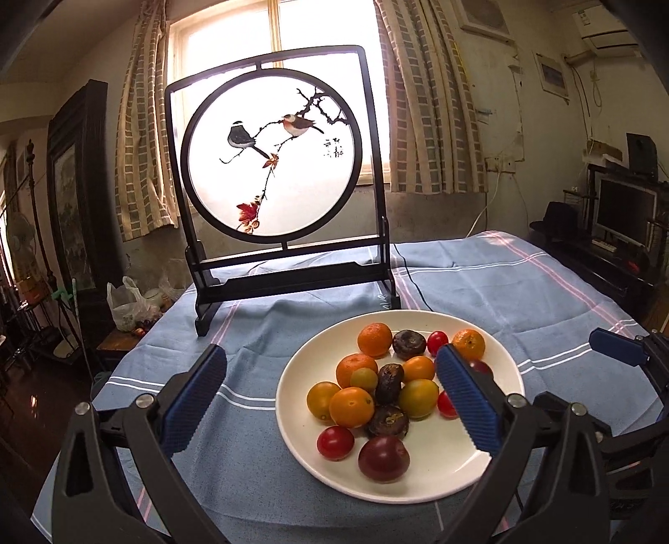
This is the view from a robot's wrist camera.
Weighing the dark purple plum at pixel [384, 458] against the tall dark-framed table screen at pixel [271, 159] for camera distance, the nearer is the dark purple plum.
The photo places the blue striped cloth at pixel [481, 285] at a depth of 43.5cm.
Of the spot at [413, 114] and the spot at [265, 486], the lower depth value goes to the spot at [265, 486].
